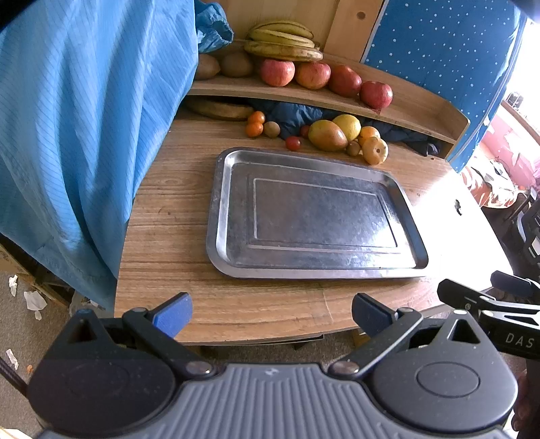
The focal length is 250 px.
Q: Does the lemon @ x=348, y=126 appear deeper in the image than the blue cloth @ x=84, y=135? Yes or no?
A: yes
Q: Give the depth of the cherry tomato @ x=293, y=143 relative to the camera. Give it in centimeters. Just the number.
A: 38.2
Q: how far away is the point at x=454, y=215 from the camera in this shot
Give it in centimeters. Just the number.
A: 39.9
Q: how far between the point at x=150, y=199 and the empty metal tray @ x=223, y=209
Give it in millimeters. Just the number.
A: 94
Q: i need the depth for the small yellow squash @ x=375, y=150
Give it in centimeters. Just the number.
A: 39.3
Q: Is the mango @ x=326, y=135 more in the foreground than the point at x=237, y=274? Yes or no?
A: no
